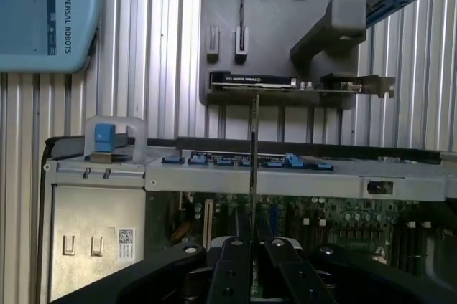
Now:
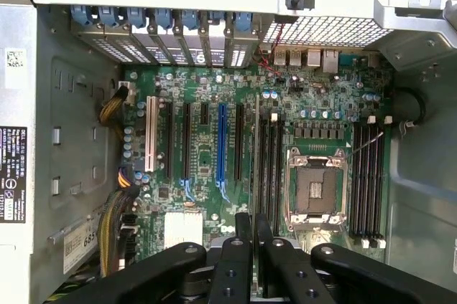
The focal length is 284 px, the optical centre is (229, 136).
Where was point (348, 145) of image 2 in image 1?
[387, 243]
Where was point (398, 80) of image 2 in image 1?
hidden
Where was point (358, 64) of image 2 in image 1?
hidden
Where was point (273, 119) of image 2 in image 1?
[322, 224]
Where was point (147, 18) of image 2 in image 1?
hidden
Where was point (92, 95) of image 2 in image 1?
[164, 218]
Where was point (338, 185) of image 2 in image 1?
hidden
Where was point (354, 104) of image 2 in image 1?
[394, 205]
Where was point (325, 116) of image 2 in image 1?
[367, 219]
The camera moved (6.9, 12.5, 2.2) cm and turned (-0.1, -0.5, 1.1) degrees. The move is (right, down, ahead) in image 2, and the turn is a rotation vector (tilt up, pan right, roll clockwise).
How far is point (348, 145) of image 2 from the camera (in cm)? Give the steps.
In image 1: (387, 243)
Lens distortion: small
Without the rotation = (387, 243) rotated by (0.1, 0.5, -1.1) degrees = (392, 240)
Shift in y = 240 - 145 = 95 px
Pixels from centre = 240 - 136 = 104 px
Depth = (focal length · move down - pixels from centre · move ahead) / shift = (284 · 12.5 - 104 · 2.2) / 95 = (3550 - 228.8) / 95 = 3321.2 / 95 = 35.0 cm
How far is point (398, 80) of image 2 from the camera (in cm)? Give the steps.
In image 1: hidden, so can't triangulate
Depth by eye ≈ 33.3 cm
